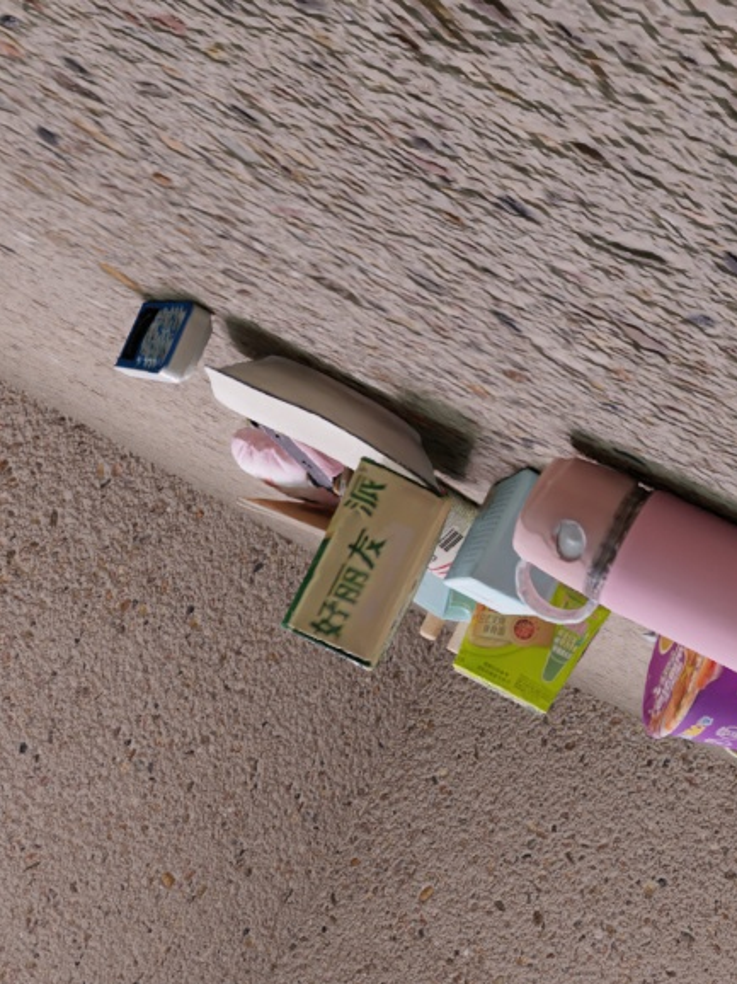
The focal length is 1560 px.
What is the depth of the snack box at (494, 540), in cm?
98.9
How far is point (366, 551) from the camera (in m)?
0.99
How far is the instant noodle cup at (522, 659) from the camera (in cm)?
118.2
